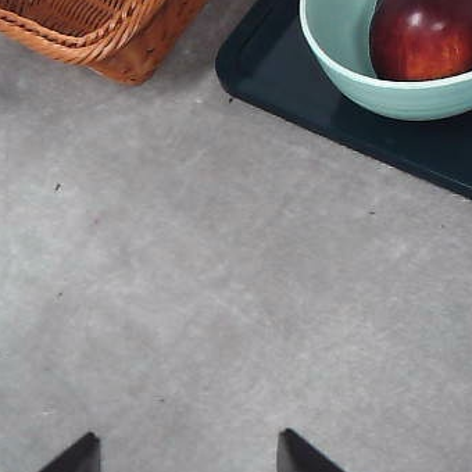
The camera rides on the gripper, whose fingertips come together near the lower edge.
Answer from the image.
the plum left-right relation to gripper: right
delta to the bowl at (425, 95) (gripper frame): 4.1 in to the right, 2.3 in up, 7.2 in forward
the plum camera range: 11.1 in
